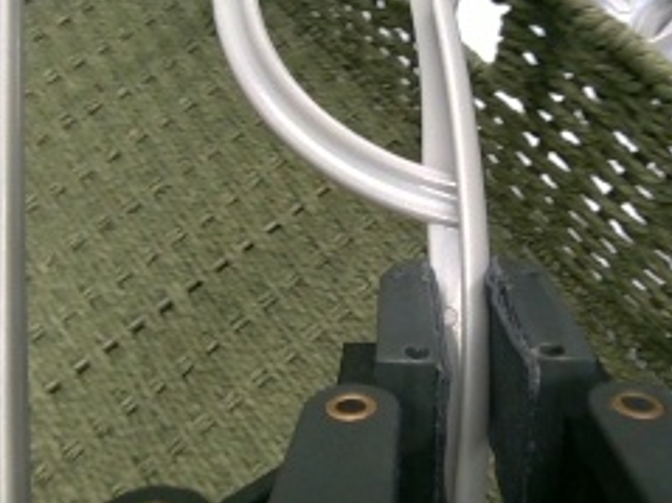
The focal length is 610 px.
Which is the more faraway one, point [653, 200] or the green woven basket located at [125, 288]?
the green woven basket located at [125, 288]
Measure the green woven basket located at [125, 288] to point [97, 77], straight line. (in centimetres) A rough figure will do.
10 centimetres
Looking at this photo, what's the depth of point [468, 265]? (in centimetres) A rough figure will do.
10 centimetres
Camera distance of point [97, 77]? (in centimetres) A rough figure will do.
29 centimetres
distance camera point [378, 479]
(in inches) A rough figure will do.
2 inches
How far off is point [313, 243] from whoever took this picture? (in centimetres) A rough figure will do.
24 centimetres
